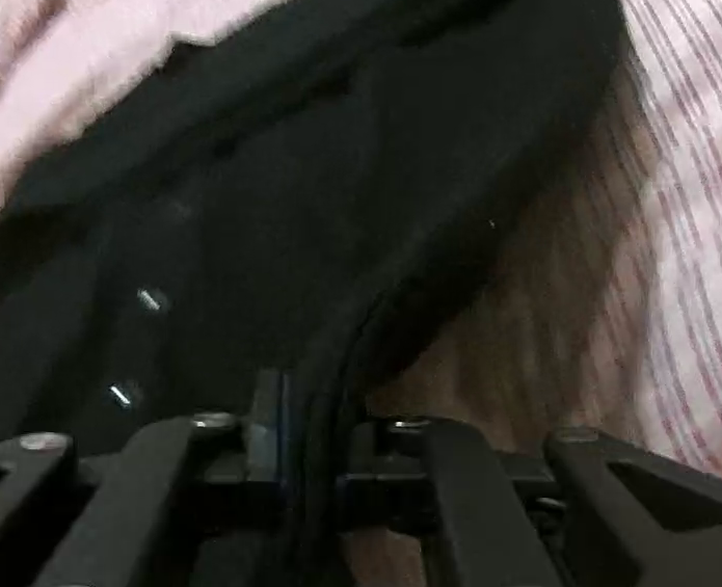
Who is nearer to the camera, the spot at pixel [648, 31] or the spot at pixel [168, 454]? spot at pixel [168, 454]
Who is nearer to the camera, the spot at pixel [327, 52] or the spot at pixel [78, 12]? spot at pixel [327, 52]
Who is nearer to the camera, the spot at pixel [29, 501] or the spot at pixel [325, 25]? spot at pixel [29, 501]
Let me know the depth of the spot at pixel [186, 106]. [metres] 0.410
From the spot at pixel [29, 501], how far is the spot at pixel [325, 25] in metres? 0.329
